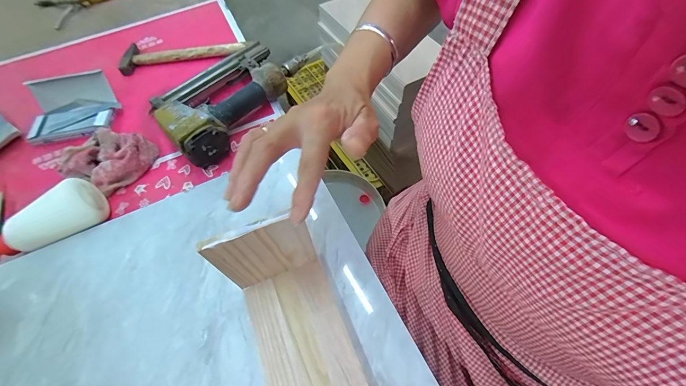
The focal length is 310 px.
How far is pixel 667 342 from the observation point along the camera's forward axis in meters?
0.132

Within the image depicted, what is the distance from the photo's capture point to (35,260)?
0.376 m

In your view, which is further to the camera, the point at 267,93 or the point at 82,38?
the point at 82,38

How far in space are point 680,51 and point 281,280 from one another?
0.330 m

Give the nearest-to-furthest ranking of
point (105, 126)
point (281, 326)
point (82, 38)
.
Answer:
point (281, 326), point (105, 126), point (82, 38)

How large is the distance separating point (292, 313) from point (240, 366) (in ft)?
0.225

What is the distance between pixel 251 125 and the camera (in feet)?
1.606

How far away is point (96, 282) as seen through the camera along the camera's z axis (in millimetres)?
356

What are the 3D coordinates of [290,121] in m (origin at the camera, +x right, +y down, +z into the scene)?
(-0.044, -0.059, 0.257)

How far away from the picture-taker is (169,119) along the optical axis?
424mm

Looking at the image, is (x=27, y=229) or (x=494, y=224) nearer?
(x=494, y=224)

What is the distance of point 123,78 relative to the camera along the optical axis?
0.569 m

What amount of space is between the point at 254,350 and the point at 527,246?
10.63 inches

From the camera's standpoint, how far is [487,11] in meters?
0.177

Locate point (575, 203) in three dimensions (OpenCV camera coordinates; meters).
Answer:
(0.107, 0.005, 0.143)

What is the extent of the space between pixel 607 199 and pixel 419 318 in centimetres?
26.0

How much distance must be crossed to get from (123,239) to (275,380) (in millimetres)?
255

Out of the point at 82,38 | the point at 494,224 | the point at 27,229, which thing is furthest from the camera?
the point at 82,38

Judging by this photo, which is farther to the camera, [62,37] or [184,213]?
[62,37]

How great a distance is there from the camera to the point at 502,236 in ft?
0.590

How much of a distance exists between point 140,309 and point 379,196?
589 mm

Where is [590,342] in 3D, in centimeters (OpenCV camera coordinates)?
(12.6, 7.6, 15.9)

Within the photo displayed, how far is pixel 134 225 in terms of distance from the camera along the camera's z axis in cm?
39.6
